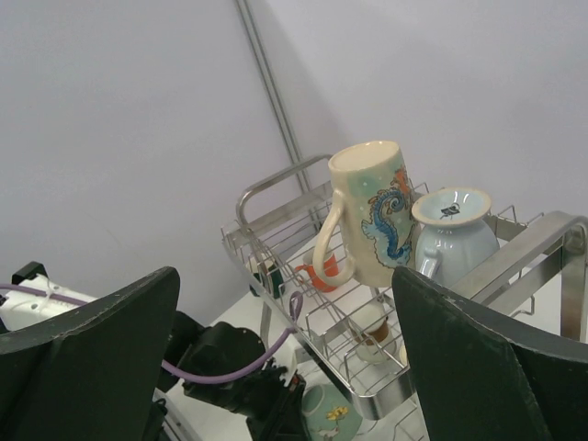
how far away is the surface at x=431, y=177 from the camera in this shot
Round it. approx. 86 cm
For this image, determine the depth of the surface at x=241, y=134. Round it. approx. 102 cm
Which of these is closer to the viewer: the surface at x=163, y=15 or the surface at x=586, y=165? the surface at x=586, y=165
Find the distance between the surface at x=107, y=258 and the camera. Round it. approx. 84 cm
